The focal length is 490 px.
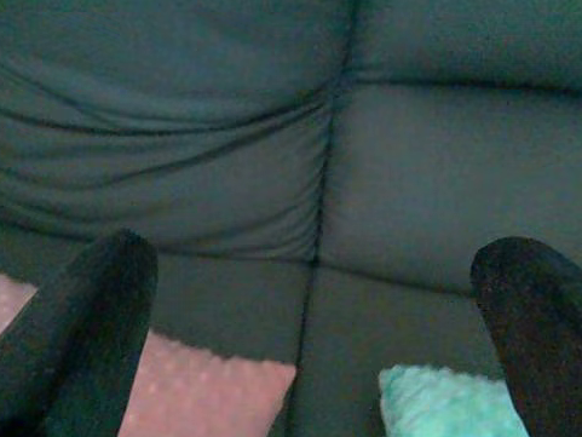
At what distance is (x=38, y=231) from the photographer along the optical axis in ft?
1.877

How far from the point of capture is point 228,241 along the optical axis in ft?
1.900

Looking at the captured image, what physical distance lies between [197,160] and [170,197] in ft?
0.178

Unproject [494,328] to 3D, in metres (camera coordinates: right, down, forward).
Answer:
(0.039, 0.021, 0.095)

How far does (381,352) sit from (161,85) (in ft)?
1.199

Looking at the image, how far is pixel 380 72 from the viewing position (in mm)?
570

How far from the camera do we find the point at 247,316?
0.515 meters

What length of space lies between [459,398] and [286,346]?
187mm

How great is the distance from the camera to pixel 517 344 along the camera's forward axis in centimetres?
8.6

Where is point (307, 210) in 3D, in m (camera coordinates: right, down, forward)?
(0.020, -0.010, 0.594)

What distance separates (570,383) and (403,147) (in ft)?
1.663

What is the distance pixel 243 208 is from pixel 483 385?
317mm

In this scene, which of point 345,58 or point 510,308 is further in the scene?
point 345,58

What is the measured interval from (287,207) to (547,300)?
51.0cm

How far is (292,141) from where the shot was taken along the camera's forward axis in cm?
57.8

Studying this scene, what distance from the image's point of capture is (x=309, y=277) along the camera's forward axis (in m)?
0.589

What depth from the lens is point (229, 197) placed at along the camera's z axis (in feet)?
1.865

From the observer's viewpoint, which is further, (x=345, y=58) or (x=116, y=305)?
(x=345, y=58)

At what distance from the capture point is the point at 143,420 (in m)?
0.300

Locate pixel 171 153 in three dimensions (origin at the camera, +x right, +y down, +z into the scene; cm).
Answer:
(-13.7, -7.4, 55.2)
